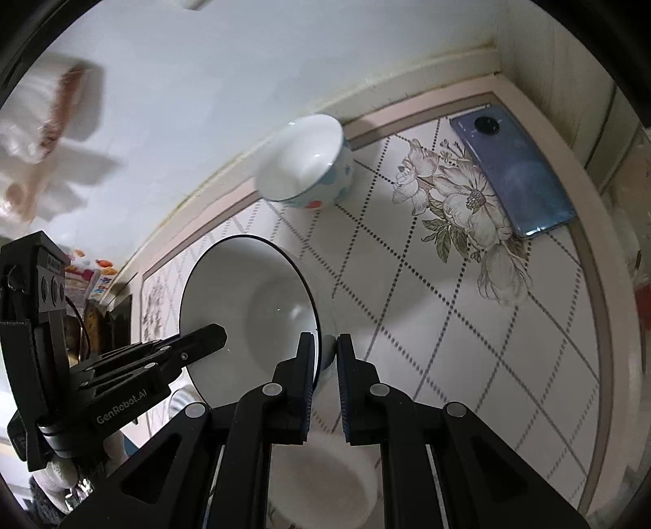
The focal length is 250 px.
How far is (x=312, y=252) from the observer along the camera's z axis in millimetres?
282

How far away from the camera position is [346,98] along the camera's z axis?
10.33 inches

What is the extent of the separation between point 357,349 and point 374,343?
0.060 ft

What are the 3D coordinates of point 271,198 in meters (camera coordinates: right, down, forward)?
(-0.055, -0.080, 0.246)

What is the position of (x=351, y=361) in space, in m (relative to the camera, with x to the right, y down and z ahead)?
(0.011, 0.034, 0.098)

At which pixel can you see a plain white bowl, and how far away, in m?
(326, 484), 0.206 m

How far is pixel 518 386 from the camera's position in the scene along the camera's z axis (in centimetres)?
14.6

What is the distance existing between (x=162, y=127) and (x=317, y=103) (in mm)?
217

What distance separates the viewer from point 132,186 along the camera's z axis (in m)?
0.327

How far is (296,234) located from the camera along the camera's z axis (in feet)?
0.984

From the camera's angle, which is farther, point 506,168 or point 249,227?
point 249,227

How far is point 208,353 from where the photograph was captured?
15.7cm

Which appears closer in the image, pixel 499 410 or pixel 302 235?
pixel 499 410

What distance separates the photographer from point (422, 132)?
0.241 m

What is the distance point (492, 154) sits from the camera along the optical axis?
189 mm

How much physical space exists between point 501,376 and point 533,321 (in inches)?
2.08

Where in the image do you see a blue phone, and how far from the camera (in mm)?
(515, 171), 175 mm

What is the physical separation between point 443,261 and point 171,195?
1.477 ft

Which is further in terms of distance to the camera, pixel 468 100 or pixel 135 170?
pixel 135 170
